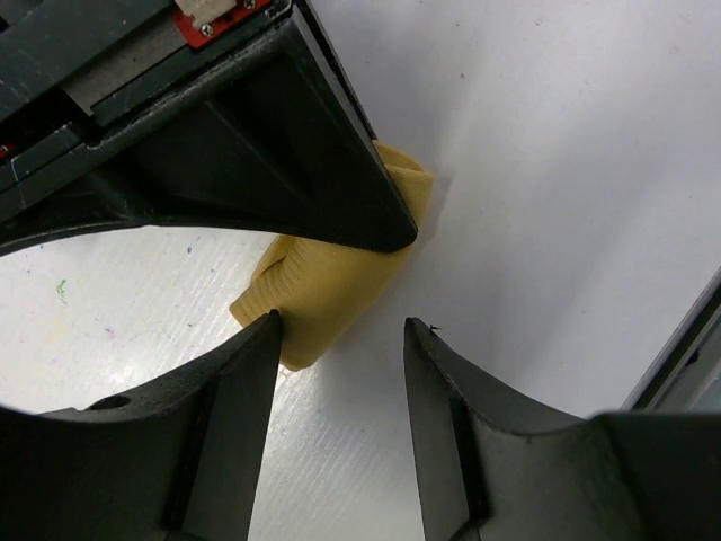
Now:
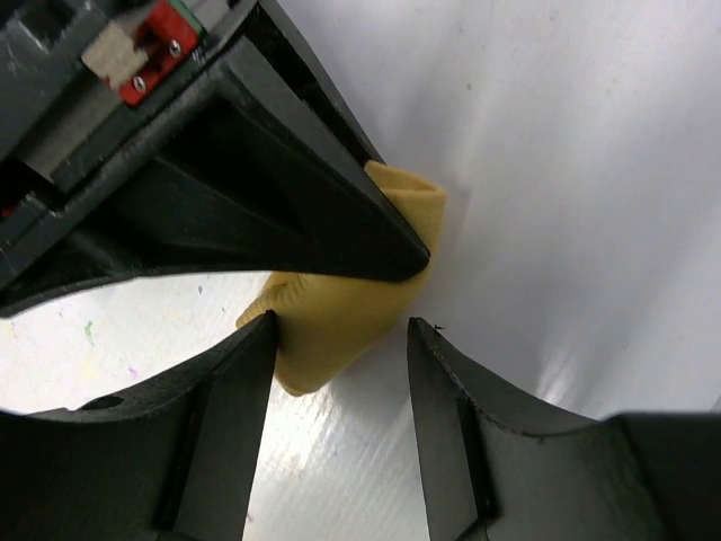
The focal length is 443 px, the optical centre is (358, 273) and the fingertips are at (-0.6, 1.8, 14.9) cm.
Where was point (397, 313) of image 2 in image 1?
[386, 283]
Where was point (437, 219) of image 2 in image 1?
[425, 198]
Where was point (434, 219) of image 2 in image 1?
[423, 198]
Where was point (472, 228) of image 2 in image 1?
[451, 210]
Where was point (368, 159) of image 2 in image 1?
[374, 133]
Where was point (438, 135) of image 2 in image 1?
[430, 120]
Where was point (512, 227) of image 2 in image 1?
[486, 211]
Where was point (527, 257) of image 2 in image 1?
[497, 240]
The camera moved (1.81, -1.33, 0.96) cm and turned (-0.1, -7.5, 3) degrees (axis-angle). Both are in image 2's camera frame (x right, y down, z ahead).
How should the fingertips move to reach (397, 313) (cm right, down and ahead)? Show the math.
Match in image 1: (386, 283)
Lens distortion: small
Corrected for the turn = (386, 283) rotated by (0.1, 7.5, -3) degrees = (445, 279)
Shift in x = 445 − 397 = 48 px
Pixels from centre = 445 − 358 = 87 px
Depth = (focal length × move right − pixels from centre × move ahead) ÷ shift = (443 × 1.81 − 87 × 0.96) ÷ 48 = (801.83 − 83.52) ÷ 48 = 718.31 ÷ 48 = 15.0 cm
Right of the camera = (x − centre x) × depth ÷ focal length = (397 − 358) × 15.0 ÷ 443 = 1.3 cm
Down from the camera = (y − centre y) × depth ÷ focal length = (313 − 273) × 15.0 ÷ 443 = 1.4 cm
From the fingertips = (right, down, depth) − fingertips = (1.3, 1.4, 15.0) − (-0.6, 1.8, 14.9) = (1.9, -0.4, 0.1) cm
Between the fingers? yes
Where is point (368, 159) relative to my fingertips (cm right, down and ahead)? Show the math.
Match in image 1: (374, 133)
Lens distortion: small
Corrected for the turn = (374, 133) rotated by (0.1, 7.5, -3) degrees = (425, 128)
Shift in x = 425 − 368 = 57 px
Pixels from centre = 425 − 358 = 67 px
Depth = (focal length × move right − pixels from centre × move ahead) ÷ shift = (443 × 1.81 − 67 × 0.96) ÷ 57 = (801.83 − 64.32) ÷ 57 = 737.51 ÷ 57 = 12.9 cm
Right of the camera = (x − centre x) × depth ÷ focal length = (368 − 358) × 12.9 ÷ 443 = 0.3 cm
Down from the camera = (y − centre y) × depth ÷ focal length = (159 − 273) × 12.9 ÷ 443 = -3.3 cm
From the fingertips = (right, down, depth) − fingertips = (0.3, -3.3, 12.9) − (-0.6, 1.8, 14.9) = (0.9, -5.1, -2.0) cm
Between the fingers? no
